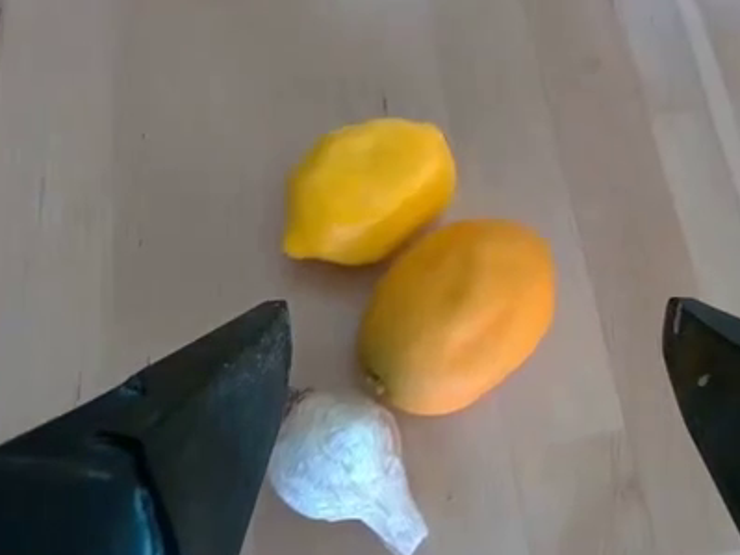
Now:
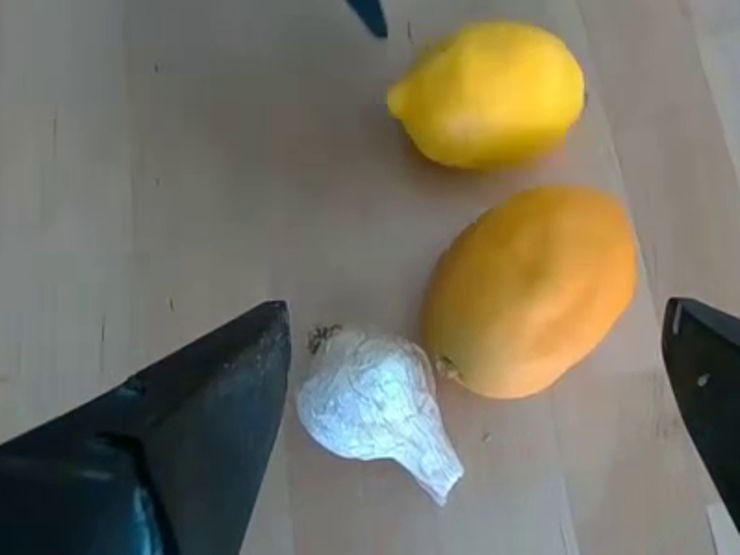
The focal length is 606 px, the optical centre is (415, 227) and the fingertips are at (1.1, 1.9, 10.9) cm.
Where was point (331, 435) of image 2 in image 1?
[299, 497]
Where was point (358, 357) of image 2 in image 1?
[328, 420]
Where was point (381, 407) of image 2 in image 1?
[348, 470]
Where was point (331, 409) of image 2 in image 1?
[300, 472]
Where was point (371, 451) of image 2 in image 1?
[338, 513]
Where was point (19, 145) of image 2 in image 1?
[6, 206]
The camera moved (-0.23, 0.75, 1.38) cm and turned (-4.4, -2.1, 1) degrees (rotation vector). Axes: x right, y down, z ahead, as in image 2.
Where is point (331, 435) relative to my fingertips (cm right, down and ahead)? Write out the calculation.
Match in image 1: (299, 497)
Lens distortion: small
Without the rotation = (299, 497) rotated by (4.4, 2.1, -1) degrees = (329, 443)
Disparity in y = 443 - 435 = 8 px, too small to triangulate
Depth ≈ 17.4 cm
Right of the camera = (x - centre x) · depth / focal length = (331 - 415) · 17.4 / 606 = -2.4 cm
Down from the camera = (y - centre y) · depth / focal length = (435 - 227) · 17.4 / 606 = 6.0 cm
Offset = (right, down, depth) - fingertips = (-2.4, 6.0, 17.4) - (1.1, 1.9, 10.9) = (-3.5, 4.1, 6.5) cm
Would the fingertips close on that exact spot? no
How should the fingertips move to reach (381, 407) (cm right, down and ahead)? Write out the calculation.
Match in image 1: (348, 470)
Lens distortion: small, but there's too little parallax to triangulate reliably
Depth ≈ 17.4 cm
Right of the camera = (x - centre x) · depth / focal length = (381 - 415) · 17.4 / 606 = -1.0 cm
Down from the camera = (y - centre y) · depth / focal length = (407 - 227) · 17.4 / 606 = 5.2 cm
Offset = (right, down, depth) - fingertips = (-1.0, 5.2, 17.4) - (1.1, 1.9, 10.9) = (-2.1, 3.3, 6.5) cm
Would the fingertips close on that exact spot? no
